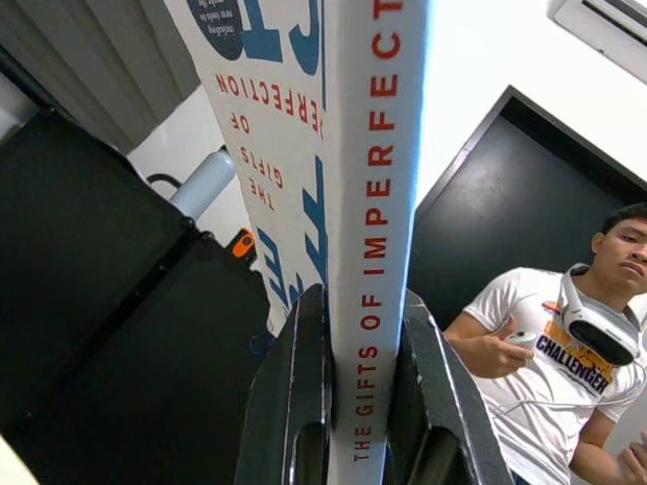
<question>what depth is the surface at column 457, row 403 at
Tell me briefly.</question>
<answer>It's about 6.6 cm away.</answer>
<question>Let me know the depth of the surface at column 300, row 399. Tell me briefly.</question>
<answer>The surface at column 300, row 399 sits about 6.5 cm away.</answer>
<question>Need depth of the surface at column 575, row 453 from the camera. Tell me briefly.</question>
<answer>Around 99.6 cm.</answer>
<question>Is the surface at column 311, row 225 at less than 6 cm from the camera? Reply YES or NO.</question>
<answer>NO.</answer>
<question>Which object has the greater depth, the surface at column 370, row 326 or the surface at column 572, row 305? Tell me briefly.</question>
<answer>Looks like the surface at column 572, row 305.</answer>
